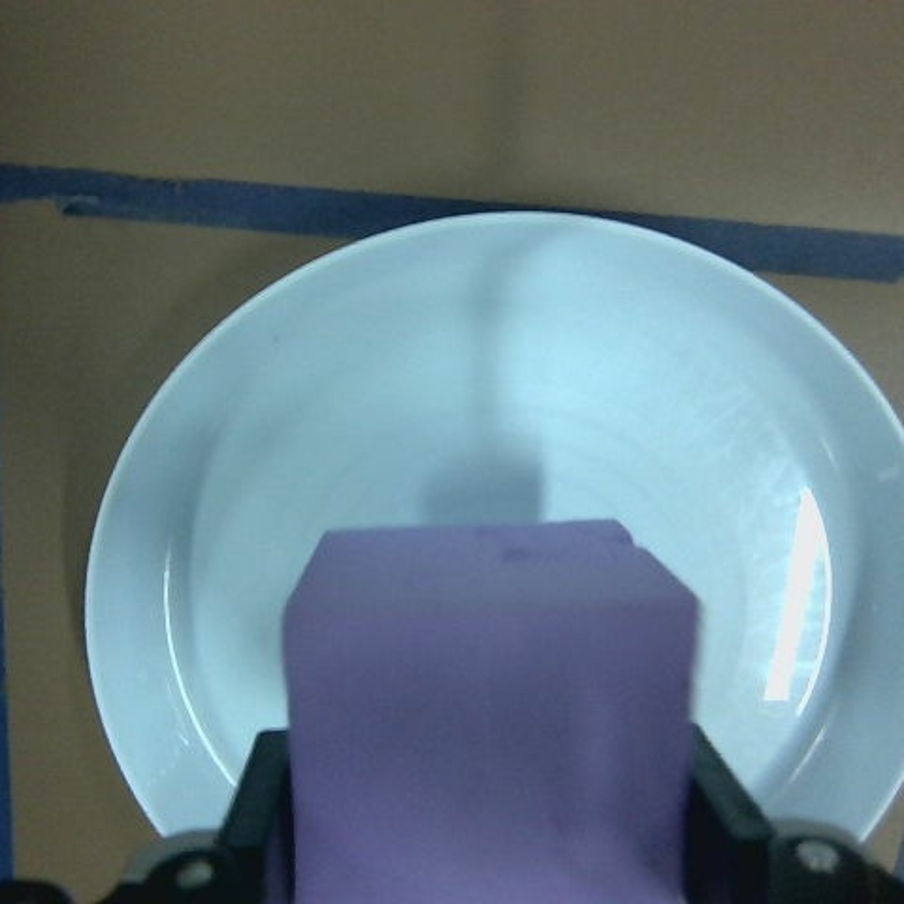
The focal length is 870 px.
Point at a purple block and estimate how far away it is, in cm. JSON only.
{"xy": [488, 678], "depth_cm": 13.0}
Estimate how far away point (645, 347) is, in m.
0.197
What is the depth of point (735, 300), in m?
0.190
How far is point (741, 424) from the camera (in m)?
0.201
